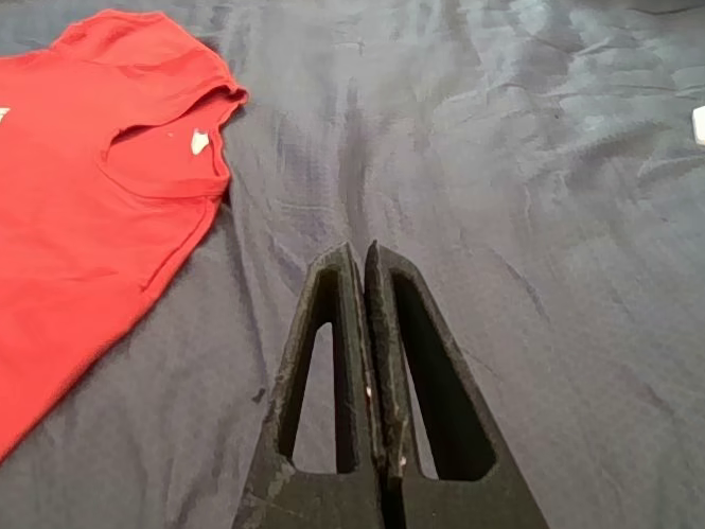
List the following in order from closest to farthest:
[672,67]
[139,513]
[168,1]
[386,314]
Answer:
[386,314], [139,513], [672,67], [168,1]

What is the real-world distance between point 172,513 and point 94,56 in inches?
20.15

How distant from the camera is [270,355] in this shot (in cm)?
38.2

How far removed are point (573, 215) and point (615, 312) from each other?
91 mm

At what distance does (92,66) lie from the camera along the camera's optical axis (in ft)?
2.16

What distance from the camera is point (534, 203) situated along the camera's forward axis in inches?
19.16

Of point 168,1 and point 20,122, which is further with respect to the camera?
point 168,1

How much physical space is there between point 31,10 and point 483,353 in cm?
74.1

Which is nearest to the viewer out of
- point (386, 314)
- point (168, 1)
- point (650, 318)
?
point (386, 314)

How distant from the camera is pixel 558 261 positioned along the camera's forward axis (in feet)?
1.45

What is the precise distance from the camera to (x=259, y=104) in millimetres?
608

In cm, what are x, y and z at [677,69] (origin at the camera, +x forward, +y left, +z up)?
(65.0, -29.6, 17.8)

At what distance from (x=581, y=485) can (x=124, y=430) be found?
232mm

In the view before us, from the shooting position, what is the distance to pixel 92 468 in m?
0.34

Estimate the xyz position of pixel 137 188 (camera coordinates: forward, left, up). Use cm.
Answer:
(48.7, 15.7, 5.5)

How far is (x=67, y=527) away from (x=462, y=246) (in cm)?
28.9

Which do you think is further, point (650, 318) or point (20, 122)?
point (20, 122)

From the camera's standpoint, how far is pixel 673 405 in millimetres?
357

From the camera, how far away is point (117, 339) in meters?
0.39

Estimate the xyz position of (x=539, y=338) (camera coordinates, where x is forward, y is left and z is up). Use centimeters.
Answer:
(39.3, -10.5, -4.2)

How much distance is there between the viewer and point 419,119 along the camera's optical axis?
589 millimetres

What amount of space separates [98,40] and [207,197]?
1.094 ft
